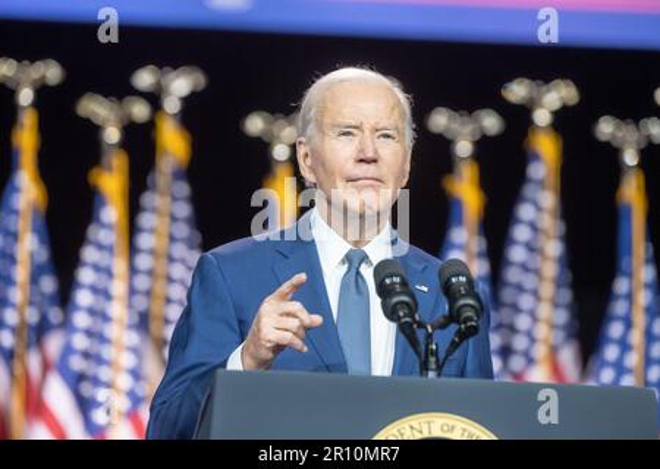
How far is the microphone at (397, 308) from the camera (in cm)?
432.0
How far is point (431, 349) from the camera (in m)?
4.36
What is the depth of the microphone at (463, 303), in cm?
437.5
